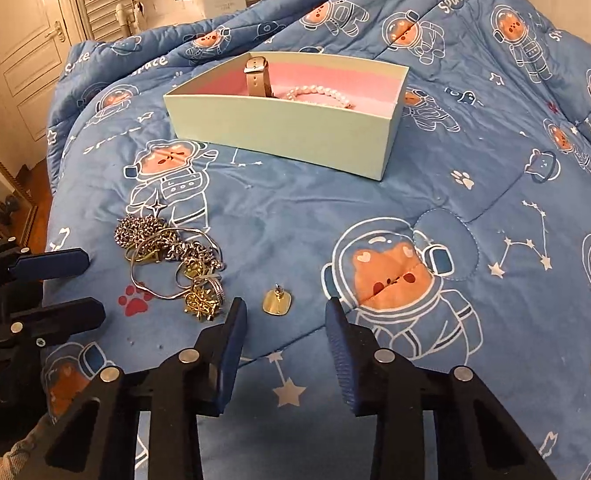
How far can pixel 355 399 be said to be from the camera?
65mm

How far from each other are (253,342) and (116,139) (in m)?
0.268

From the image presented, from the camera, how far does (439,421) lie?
0.190ft

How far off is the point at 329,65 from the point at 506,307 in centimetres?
28.7

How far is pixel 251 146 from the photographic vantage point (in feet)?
0.680

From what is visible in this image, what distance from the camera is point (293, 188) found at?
178mm

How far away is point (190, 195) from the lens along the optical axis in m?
0.178

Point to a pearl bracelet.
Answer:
(321, 95)

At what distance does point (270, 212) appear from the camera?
0.551ft

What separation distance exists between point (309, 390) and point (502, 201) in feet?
0.653

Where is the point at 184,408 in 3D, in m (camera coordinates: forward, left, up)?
(0.057, 0.029, -0.045)

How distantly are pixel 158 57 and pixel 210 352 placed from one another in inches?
19.90

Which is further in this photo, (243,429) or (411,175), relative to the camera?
(411,175)

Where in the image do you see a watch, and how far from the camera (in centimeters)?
(257, 75), 21.7 centimeters

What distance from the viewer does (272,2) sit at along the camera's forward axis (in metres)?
0.339

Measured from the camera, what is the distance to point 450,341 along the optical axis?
0.114m

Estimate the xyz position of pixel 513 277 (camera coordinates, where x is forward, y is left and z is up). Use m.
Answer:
(0.132, -0.141, -0.025)

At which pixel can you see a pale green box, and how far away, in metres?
[285, 135], 0.186 metres

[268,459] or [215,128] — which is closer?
[268,459]

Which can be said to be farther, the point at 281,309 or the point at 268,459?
the point at 281,309

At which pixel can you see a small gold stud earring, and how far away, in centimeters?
(277, 301), 13.3 centimeters

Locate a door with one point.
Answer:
[21, 33]
